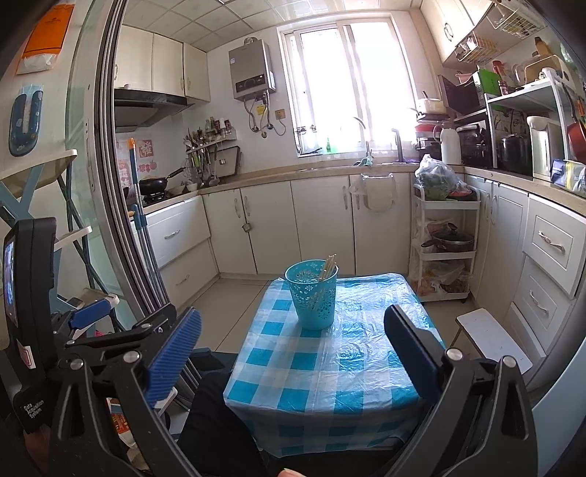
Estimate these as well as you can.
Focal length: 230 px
how long is the thing, the blue basket seen at (x=314, y=298)
I need it in cm. Just the number. Answer: 18.9
Would the blue basket seen at (x=314, y=298) go between two walls 7 cm apart? Answer: No.
Of the blue-and-white checked plastic cloth seen at (x=336, y=388) and the blue basket seen at (x=314, y=298), which lies nearer to the camera? Answer: blue-and-white checked plastic cloth
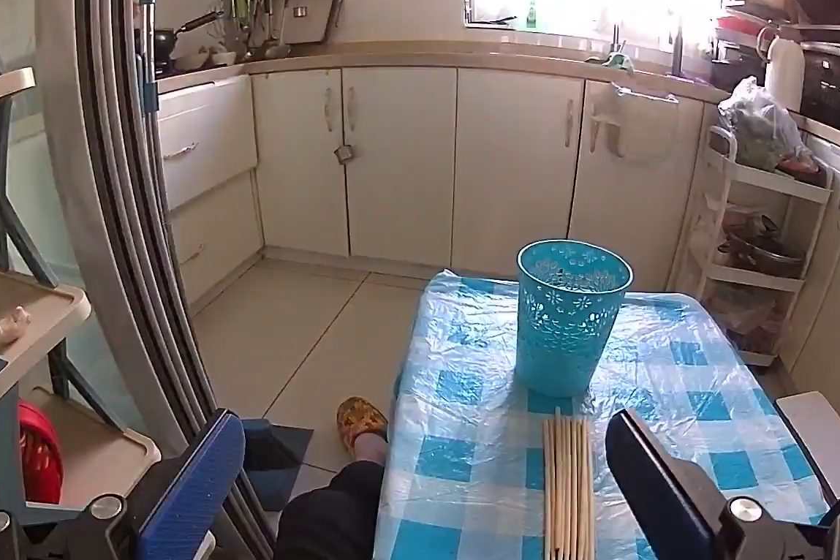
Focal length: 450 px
how long is the thing, the teal basket seen at (x=569, y=343)
I need it in cm. Just the number. Answer: 19.0
Of the white shelf rack seen at (x=724, y=172) and the teal basket seen at (x=569, y=343), which lies nearer to the camera? Answer: teal basket
